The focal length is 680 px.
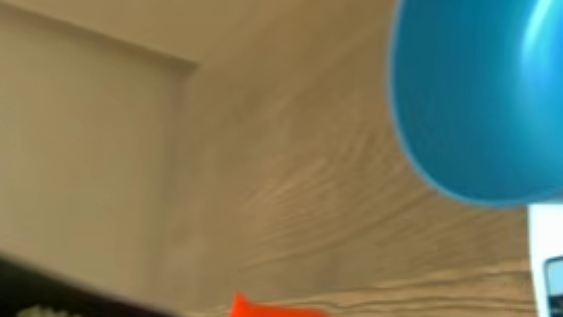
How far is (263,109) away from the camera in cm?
74.0

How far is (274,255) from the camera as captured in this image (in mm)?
633

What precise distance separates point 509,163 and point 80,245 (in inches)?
29.61

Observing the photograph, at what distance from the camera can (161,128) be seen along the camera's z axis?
40.26 inches

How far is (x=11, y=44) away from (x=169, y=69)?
0.235 metres

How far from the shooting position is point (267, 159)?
69.9 centimetres

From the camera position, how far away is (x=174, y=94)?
104.0 centimetres

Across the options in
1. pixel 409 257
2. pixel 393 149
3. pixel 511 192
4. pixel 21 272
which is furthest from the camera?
pixel 393 149

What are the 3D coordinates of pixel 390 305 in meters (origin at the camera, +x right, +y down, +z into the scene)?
(0.073, 0.099, 0.457)

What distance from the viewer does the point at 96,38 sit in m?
1.004

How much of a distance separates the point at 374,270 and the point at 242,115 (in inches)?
13.79

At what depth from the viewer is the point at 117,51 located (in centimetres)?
101.4

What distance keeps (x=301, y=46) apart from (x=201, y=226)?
0.903 ft

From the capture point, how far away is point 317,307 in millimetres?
541

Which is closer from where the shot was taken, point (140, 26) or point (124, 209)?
point (140, 26)

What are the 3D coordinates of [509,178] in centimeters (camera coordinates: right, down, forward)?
(9.5, 0.9, 29.1)

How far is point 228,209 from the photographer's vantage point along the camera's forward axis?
0.767 metres

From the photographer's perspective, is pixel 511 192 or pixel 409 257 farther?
pixel 409 257

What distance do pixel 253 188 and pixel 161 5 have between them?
0.274 metres

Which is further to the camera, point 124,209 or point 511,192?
point 124,209

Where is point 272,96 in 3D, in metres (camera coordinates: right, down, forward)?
(-0.011, -0.064, 0.723)

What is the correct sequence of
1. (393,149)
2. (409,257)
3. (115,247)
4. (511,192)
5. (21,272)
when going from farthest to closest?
(115,247) > (393,149) > (409,257) > (511,192) > (21,272)

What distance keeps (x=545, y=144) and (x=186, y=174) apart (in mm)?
679
